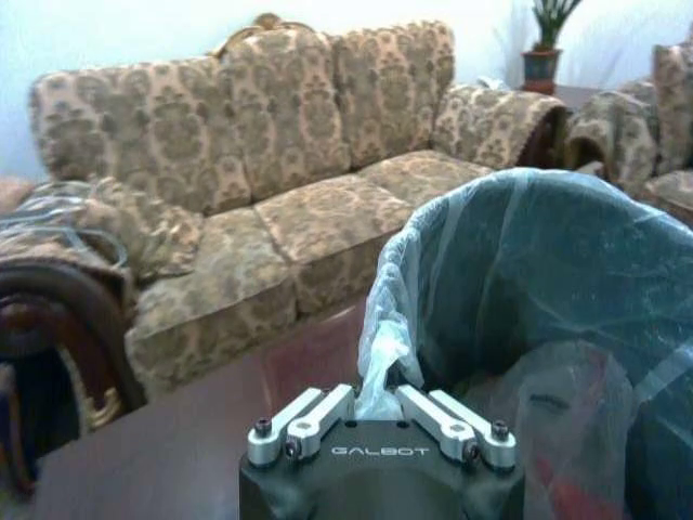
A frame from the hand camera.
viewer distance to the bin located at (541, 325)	0.283 metres
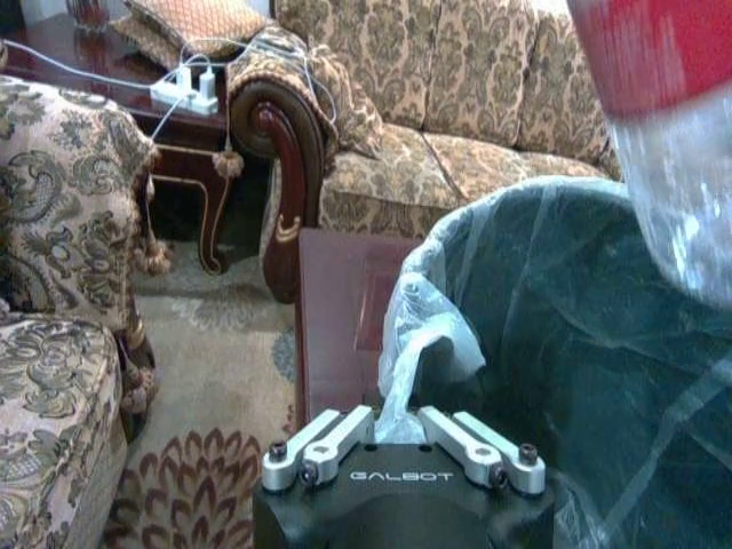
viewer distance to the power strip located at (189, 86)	1.276 metres
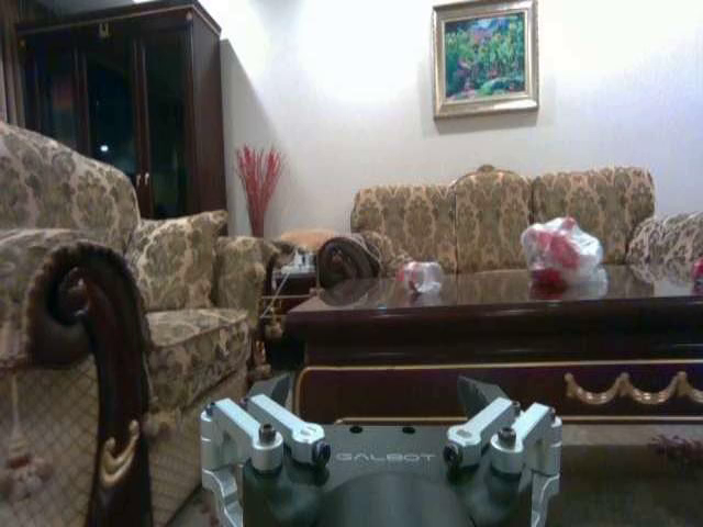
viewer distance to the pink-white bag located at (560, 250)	0.942 metres
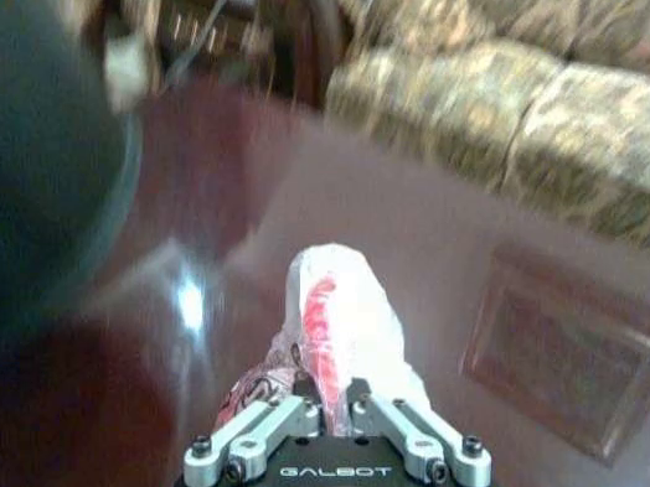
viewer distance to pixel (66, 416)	0.352 metres
